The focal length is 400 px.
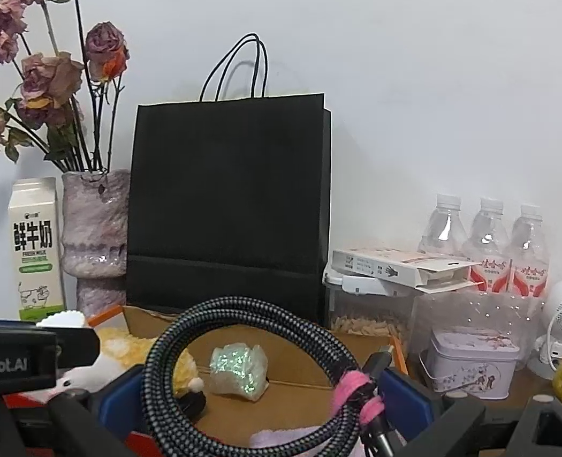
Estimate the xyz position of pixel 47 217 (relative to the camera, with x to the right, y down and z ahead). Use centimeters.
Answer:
(-32.3, -2.3, 48.5)

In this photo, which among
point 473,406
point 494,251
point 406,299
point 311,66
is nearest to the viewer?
point 473,406

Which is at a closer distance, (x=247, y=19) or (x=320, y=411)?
(x=320, y=411)

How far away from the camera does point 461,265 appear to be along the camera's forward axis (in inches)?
15.46

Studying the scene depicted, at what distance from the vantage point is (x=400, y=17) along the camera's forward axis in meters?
0.499

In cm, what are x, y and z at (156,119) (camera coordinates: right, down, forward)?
(-15.7, -14.2, 47.9)

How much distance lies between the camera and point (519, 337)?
45.5 cm

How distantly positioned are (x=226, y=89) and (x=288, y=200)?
0.760ft

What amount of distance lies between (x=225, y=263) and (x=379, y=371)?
34.4 centimetres

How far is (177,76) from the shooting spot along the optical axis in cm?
57.5

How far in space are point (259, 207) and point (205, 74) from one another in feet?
0.842

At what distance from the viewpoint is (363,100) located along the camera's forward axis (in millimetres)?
523

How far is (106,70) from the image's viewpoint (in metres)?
0.359

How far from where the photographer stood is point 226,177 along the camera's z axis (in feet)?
1.509

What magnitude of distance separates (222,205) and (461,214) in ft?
1.045

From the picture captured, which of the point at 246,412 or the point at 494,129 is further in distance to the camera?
the point at 494,129

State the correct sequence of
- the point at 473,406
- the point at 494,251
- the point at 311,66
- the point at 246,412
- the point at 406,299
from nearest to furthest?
1. the point at 473,406
2. the point at 246,412
3. the point at 406,299
4. the point at 494,251
5. the point at 311,66

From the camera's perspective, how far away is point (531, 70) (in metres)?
0.463

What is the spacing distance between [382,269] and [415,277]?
45 mm

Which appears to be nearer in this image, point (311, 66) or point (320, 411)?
point (320, 411)

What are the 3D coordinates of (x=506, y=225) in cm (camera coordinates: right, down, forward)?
(31.4, -1.3, 49.1)

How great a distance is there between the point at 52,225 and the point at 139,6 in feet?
1.307

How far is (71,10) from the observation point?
1.985 feet
